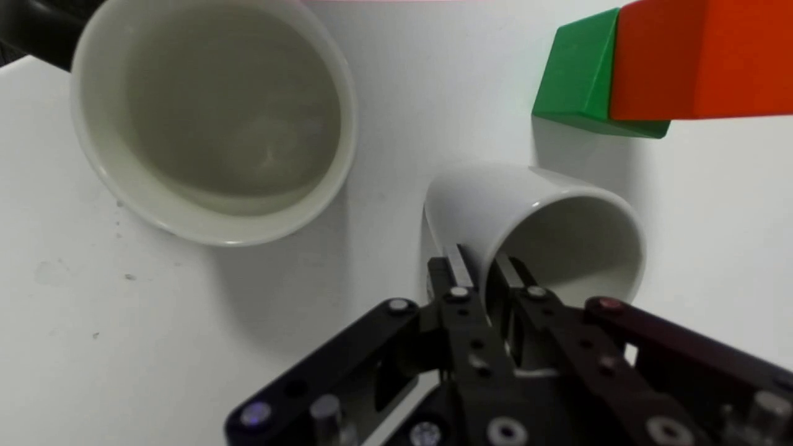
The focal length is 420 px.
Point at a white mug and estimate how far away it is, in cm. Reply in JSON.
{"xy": [215, 118], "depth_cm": 21.8}
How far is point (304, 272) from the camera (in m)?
0.251
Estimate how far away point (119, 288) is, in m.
0.236
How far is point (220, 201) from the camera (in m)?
0.193
